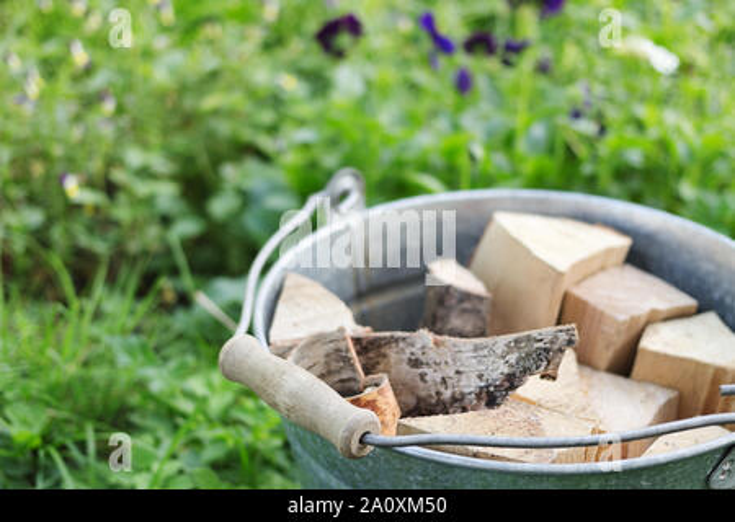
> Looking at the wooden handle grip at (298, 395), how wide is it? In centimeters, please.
I'd put it at 2.7 centimetres.
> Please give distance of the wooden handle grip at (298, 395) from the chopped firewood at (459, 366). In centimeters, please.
About 11.6 centimetres.
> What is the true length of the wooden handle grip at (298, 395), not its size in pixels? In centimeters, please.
Maybe 9.7 centimetres.
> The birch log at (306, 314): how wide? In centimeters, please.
Best guess: 5.1 centimetres.
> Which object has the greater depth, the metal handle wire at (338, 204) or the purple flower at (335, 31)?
The purple flower is more distant.
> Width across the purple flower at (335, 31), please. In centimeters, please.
Approximately 4.3 centimetres.
